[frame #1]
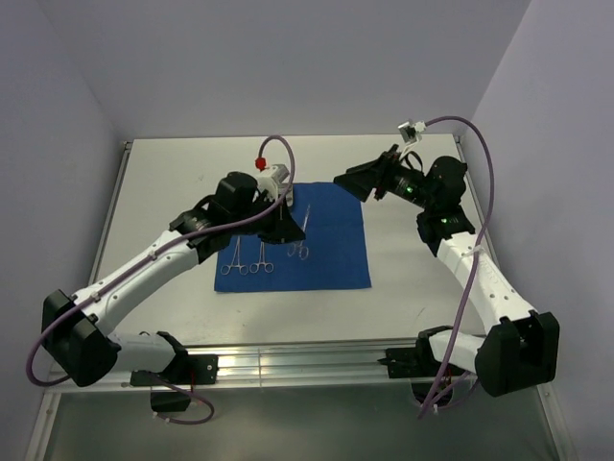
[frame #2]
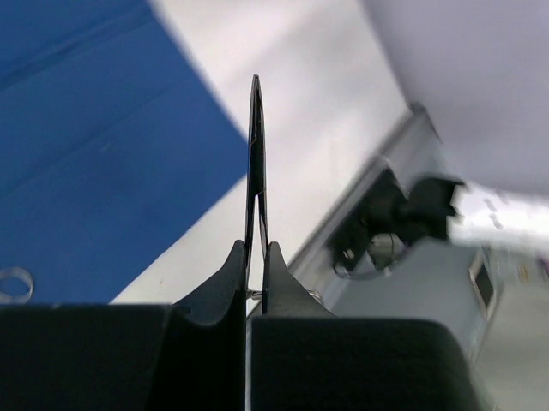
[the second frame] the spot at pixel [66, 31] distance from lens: 30.8 cm.
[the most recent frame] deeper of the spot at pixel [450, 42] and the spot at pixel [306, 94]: The spot at pixel [450, 42].
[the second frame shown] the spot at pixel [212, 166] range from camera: 39.4 cm.
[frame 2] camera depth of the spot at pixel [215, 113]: 40.0 cm.
